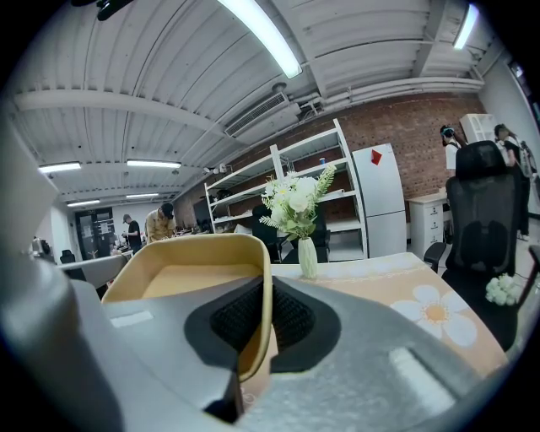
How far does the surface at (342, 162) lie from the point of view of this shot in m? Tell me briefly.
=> I'd say 1.39 meters.
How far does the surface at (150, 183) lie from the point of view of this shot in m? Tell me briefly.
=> I'd say 3.53 meters.
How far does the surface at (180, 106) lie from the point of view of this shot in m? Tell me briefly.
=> I'd say 1.40 meters.
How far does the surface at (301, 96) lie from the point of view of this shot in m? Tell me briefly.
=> I'd say 1.72 meters.
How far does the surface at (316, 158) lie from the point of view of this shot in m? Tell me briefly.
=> I'd say 2.09 meters.
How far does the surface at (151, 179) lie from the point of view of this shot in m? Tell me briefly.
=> I'd say 3.28 meters.
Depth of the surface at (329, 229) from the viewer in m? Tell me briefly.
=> Roughly 1.60 meters.
